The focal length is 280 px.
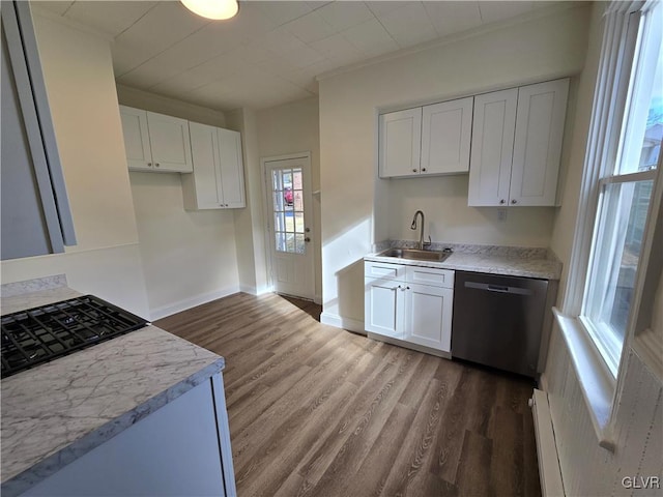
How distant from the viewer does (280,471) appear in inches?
60.6

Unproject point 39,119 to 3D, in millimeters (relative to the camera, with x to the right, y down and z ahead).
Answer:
(-717, -317, 693)

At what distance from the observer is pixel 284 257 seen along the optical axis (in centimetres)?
428

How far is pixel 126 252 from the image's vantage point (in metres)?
2.46

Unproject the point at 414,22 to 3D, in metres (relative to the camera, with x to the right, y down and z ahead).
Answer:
(0.61, -1.67, 2.08)

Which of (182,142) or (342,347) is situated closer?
(342,347)

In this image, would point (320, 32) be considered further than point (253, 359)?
No

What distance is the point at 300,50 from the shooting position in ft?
7.98

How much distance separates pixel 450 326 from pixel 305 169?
8.58 feet

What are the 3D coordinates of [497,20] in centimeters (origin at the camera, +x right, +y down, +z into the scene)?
(121, -167, 206)

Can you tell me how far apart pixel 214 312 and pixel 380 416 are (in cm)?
262

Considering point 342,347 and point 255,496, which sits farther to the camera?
point 342,347

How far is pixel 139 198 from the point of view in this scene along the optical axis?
329 centimetres

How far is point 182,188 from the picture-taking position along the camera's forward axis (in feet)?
12.1

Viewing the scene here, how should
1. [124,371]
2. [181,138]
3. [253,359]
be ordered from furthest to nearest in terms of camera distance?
[181,138] → [253,359] → [124,371]

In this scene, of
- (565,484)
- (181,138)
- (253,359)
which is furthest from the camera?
(181,138)

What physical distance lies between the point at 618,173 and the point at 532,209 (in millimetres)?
1072

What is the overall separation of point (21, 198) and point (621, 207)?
222 cm

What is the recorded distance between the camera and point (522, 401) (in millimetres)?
1997

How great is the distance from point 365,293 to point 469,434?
1400 millimetres

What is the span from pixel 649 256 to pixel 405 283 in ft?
5.97

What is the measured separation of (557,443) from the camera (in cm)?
147

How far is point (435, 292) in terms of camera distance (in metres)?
2.42
